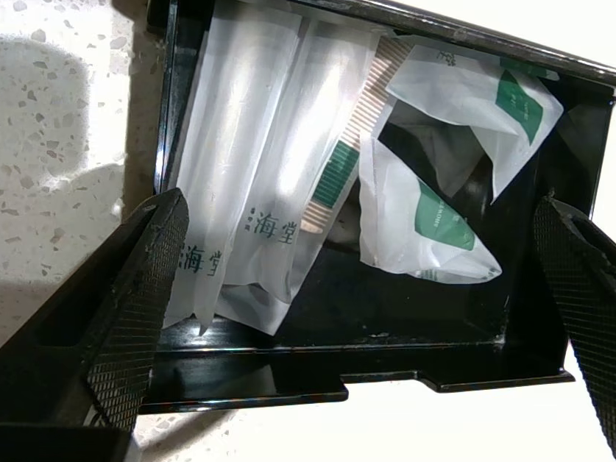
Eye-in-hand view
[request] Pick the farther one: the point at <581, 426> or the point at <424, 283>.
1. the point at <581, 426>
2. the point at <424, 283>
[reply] 1
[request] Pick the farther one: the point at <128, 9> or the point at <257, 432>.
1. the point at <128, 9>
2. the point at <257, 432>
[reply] 2
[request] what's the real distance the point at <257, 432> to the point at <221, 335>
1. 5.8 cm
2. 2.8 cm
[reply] 1
